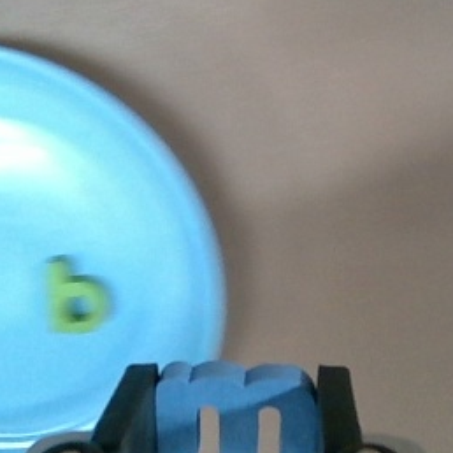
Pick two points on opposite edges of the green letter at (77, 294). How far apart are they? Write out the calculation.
True span ≈ 2.6 cm
Edge pixels: (48, 294), (109, 294)
Span in the image = 109 − 48 = 61 px
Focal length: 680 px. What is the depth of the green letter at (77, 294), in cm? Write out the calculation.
Distance = focal length × true span ÷ span in the image = 680 × 2.6 ÷ 61 = 29.0 cm
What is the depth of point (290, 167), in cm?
28.3
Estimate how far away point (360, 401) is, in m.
0.31
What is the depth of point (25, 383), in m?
0.30
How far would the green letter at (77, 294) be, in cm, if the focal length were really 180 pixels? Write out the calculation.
Distance = focal length × true span ÷ span in the image = 180 × 2.6 ÷ 61 = 7.7 cm
